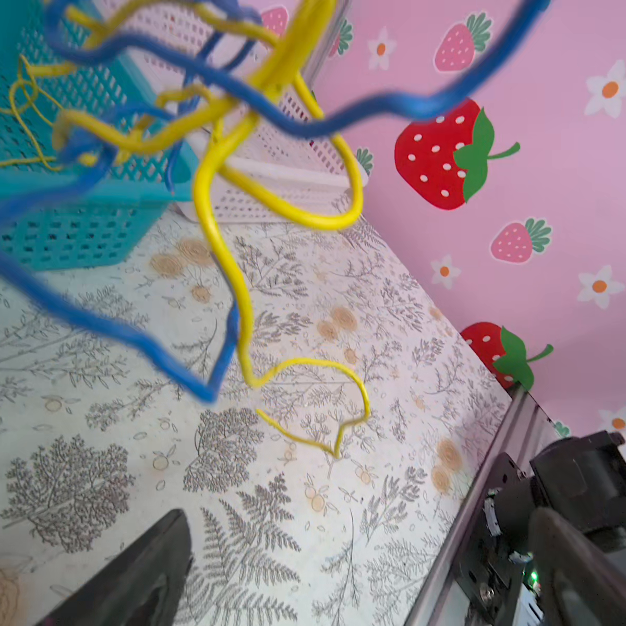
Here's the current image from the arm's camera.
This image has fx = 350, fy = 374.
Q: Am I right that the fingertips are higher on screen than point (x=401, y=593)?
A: Yes.
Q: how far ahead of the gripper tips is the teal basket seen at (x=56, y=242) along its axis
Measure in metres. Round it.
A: 0.18 metres.
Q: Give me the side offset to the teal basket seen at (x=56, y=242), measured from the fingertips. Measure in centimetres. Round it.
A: Left 20 centimetres.
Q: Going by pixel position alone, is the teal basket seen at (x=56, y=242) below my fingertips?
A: No.
